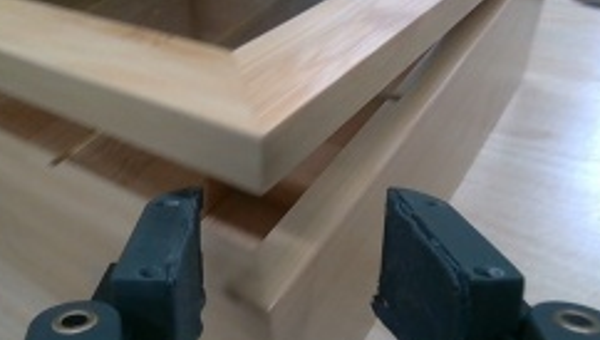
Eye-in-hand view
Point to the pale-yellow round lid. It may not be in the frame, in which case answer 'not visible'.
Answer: not visible
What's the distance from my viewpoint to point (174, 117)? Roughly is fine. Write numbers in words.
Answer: Nine centimetres.
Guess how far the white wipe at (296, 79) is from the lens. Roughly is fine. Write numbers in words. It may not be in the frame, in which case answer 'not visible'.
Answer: not visible
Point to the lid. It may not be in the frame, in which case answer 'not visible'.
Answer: (100, 63)
